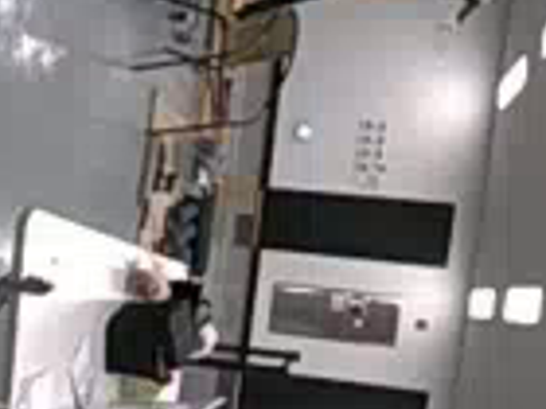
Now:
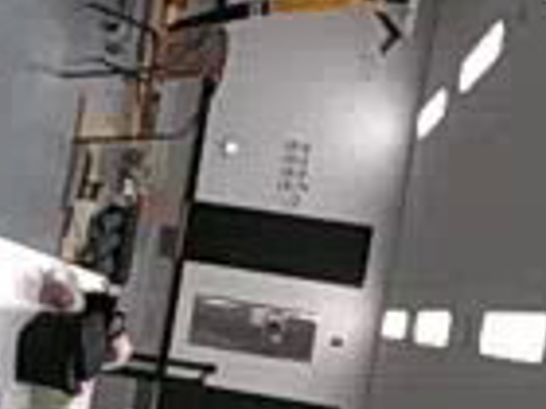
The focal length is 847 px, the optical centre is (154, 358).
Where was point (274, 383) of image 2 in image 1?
[359, 369]
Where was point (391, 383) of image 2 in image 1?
[481, 365]
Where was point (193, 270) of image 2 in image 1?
[270, 258]
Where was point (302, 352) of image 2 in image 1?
[385, 336]
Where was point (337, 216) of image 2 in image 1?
[417, 195]
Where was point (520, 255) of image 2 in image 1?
out of view
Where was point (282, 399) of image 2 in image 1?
[368, 384]
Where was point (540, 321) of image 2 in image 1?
out of view
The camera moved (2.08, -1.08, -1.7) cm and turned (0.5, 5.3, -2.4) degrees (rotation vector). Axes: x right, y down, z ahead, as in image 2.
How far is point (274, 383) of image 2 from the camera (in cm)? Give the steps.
In image 1: (359, 369)
Lens distortion: small
Corrected for the turn = (359, 369) rotated by (-0.5, -5.3, 2.4) degrees = (277, 383)
Shift in x = 277 − 274 = 3 px, too small to triangulate
Depth by eye ≈ 948.1 cm
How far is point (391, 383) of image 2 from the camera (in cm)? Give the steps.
In image 1: (481, 365)
Lens distortion: small
Corrected for the turn = (481, 365) rotated by (-0.5, -5.3, 2.4) degrees = (393, 384)
Shift in x = 393 − 391 = 2 px, too small to triangulate
Depth by eye ≈ 838.2 cm
